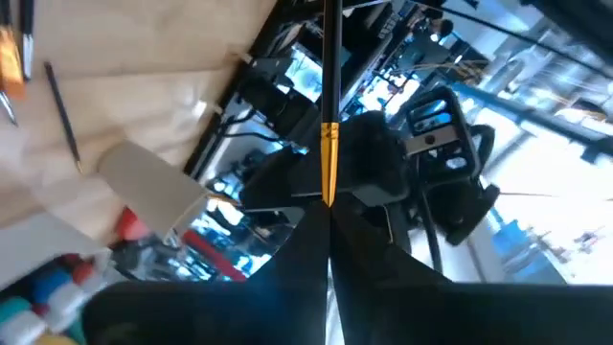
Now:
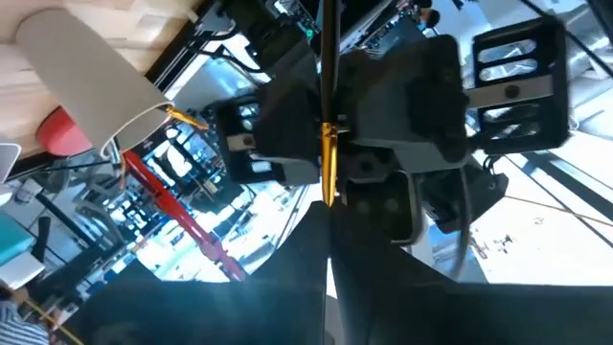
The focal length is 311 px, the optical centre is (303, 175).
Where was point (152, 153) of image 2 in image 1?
[205, 209]
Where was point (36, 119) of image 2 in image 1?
[114, 217]
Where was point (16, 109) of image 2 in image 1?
[101, 214]
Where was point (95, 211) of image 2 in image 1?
[163, 271]
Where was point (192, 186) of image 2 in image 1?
[245, 233]
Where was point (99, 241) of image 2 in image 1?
hidden
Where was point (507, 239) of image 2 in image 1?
[586, 236]
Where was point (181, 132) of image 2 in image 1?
[228, 184]
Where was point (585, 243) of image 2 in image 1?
out of view
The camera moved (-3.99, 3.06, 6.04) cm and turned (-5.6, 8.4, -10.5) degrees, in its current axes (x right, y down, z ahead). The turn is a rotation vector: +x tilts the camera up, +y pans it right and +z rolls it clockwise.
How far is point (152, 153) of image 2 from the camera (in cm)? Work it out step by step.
In image 1: (205, 209)
Lens distortion: small
With the camera's turn undone = (205, 209) rotated by (5.6, -8.4, 10.5) degrees = (151, 156)
Parallax in y = 156 - 153 = 3 px, too small to triangulate
Depth ≈ 440.1 cm
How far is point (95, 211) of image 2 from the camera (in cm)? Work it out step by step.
In image 1: (163, 271)
Lens distortion: small
With the camera's turn undone = (163, 271) rotated by (5.6, -8.4, 10.5) degrees = (94, 213)
Parallax in y = 213 - 211 = 2 px, too small to triangulate
Depth ≈ 299.2 cm
